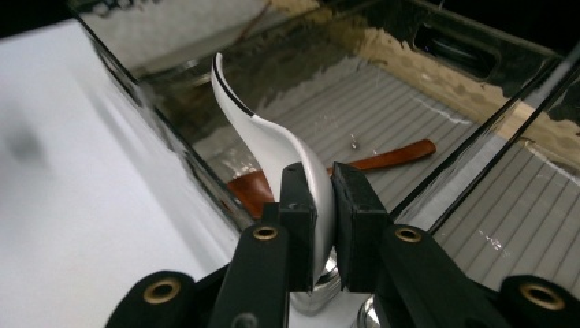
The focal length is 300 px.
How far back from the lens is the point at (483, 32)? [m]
approximately 0.254 m
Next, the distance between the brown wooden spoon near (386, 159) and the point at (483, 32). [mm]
approximately 140 mm
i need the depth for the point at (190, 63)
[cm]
approximately 21.4 cm
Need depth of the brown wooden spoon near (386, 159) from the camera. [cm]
approximately 24.4 cm
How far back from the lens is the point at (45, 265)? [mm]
approximately 202 mm
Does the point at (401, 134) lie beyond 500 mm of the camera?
no
